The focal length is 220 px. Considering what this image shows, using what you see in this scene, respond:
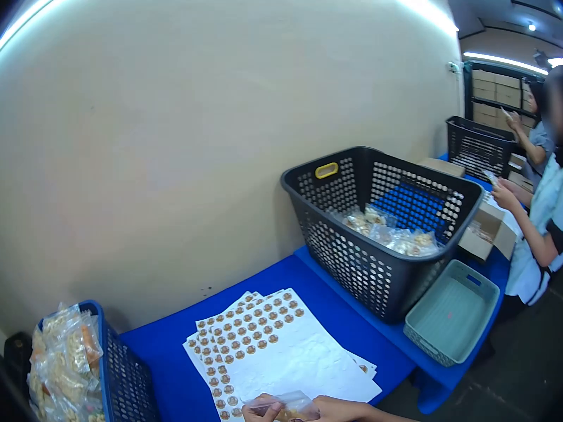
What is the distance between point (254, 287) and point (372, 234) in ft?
1.640

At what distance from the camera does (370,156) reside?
79.2cm

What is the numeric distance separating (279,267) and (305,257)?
0.105 m

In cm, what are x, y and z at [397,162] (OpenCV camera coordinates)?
(42.8, -17.7, 70.3)

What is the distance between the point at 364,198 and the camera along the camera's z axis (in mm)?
881

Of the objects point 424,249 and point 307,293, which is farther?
point 307,293

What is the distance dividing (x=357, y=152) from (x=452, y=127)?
3.453 feet

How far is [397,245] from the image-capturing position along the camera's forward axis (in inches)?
25.48

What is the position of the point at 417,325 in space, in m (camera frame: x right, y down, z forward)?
(0.390, 0.338, 0.468)

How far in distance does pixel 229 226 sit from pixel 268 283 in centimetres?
25.6

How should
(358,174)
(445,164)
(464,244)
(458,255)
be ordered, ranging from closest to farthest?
(464,244)
(458,255)
(358,174)
(445,164)

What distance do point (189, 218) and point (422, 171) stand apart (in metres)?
0.795

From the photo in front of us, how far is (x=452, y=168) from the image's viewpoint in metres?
1.190

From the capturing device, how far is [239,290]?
766 mm

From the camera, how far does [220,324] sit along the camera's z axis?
64.4 centimetres

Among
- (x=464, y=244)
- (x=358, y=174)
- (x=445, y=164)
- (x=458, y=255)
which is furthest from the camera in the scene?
(x=445, y=164)

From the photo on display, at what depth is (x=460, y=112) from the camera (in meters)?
1.309

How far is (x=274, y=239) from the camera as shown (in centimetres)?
81.4

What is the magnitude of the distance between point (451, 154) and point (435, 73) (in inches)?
24.79

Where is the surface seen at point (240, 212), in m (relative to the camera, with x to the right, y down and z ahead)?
(-0.136, 0.004, 0.718)

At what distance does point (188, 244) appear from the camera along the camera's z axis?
2.201ft

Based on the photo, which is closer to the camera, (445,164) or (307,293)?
(307,293)
